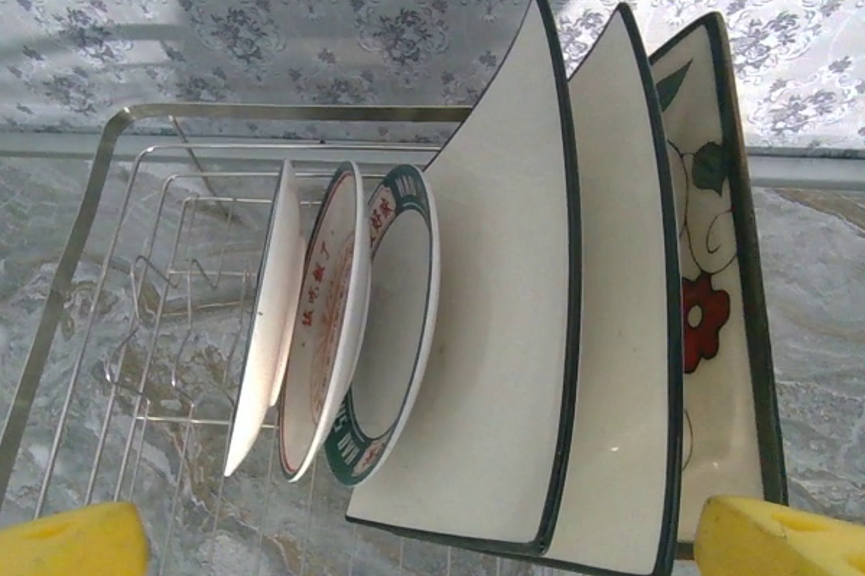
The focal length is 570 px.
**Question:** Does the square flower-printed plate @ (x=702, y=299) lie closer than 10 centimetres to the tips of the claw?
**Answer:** no

